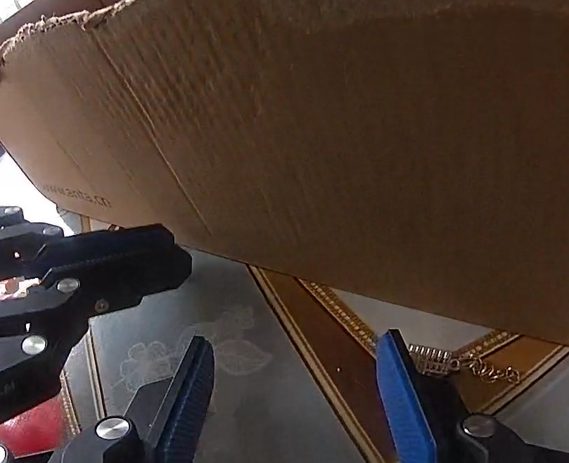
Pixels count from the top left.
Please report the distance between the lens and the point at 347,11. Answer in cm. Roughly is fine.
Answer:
7 cm.
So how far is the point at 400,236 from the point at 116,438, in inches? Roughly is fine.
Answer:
3 in.
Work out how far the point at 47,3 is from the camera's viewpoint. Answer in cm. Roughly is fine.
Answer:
22 cm.
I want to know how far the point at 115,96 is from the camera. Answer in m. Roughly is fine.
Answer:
0.12 m.
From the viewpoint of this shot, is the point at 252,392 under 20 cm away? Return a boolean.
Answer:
True
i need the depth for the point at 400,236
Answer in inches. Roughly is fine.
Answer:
4 in.
